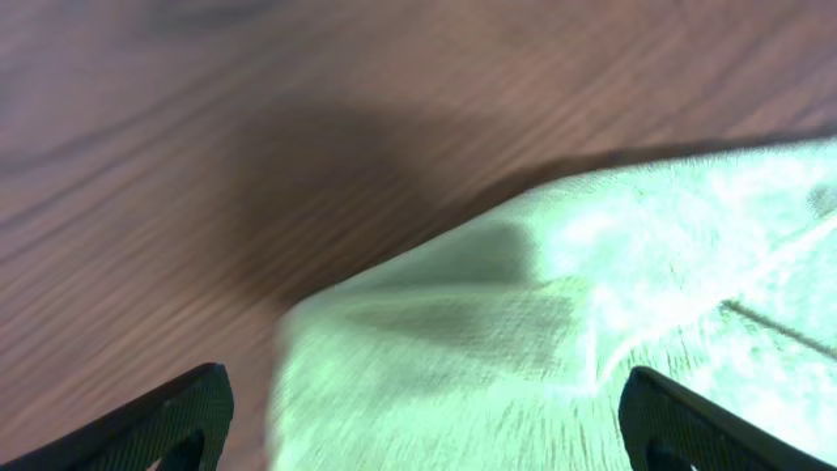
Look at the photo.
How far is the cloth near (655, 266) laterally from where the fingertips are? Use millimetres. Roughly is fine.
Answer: 95 mm right
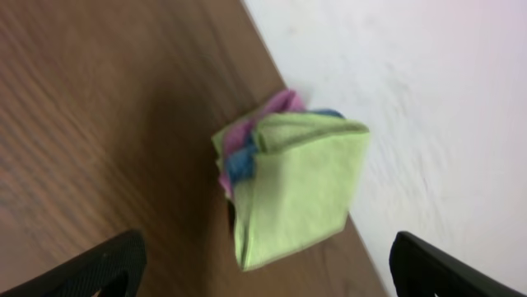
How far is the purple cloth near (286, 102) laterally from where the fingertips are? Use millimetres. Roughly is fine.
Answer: 27 mm right
